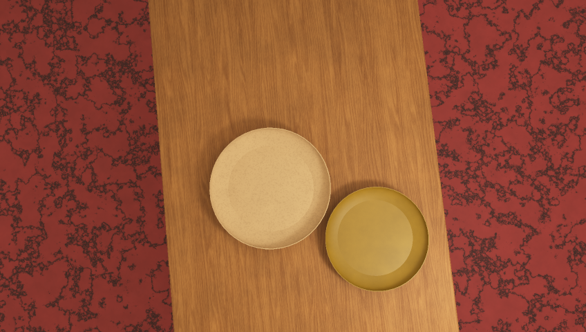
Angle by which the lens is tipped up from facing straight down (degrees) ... 4
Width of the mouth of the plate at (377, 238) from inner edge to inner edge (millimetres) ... 198
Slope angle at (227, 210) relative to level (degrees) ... 23
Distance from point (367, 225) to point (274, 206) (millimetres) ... 189
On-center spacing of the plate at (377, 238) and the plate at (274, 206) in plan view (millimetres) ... 229
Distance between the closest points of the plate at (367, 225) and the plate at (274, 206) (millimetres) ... 12
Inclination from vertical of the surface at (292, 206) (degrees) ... 90
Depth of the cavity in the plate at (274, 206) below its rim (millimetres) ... 26
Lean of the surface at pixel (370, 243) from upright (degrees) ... 90
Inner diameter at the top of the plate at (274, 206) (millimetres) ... 232
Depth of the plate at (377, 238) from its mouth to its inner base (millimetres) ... 21
